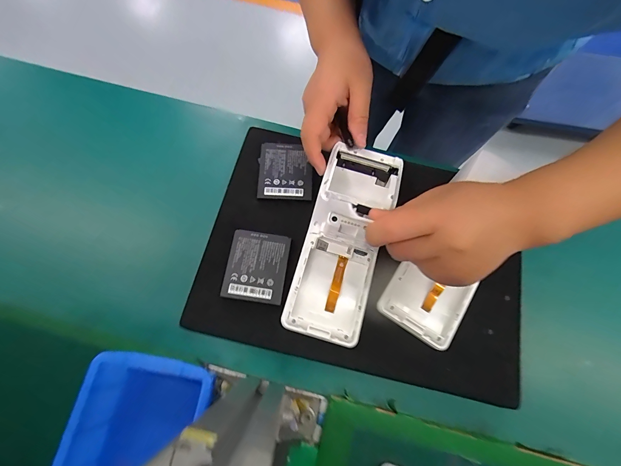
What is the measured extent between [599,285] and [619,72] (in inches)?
25.68

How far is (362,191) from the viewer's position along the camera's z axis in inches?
13.45

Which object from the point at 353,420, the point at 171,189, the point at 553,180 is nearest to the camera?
the point at 553,180

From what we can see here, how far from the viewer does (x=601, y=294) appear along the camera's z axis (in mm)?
994

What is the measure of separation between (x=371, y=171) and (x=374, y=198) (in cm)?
3.0

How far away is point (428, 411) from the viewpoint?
30.0 centimetres

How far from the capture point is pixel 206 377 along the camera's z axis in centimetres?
24.5

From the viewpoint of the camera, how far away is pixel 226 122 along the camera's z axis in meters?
0.643

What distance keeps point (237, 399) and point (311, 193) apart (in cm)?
22.4

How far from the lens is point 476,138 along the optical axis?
549 millimetres

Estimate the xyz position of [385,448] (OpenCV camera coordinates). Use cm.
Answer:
(6.7, 19.4, 27.3)

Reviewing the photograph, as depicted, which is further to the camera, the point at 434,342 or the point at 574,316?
the point at 574,316

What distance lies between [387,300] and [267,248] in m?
0.137

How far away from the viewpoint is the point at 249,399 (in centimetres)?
29.2

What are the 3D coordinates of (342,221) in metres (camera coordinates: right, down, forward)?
(0.032, -0.012, 0.310)

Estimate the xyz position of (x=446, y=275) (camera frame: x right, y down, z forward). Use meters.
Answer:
(0.101, 0.032, 0.227)

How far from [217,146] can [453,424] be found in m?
0.617

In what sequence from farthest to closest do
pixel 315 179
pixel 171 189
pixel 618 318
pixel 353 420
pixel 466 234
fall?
pixel 618 318, pixel 171 189, pixel 315 179, pixel 353 420, pixel 466 234

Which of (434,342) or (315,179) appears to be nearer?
(434,342)

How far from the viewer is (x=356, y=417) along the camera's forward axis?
0.937 ft

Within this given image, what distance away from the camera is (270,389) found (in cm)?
30.0

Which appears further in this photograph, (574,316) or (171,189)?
(574,316)

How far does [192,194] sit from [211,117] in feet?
0.535
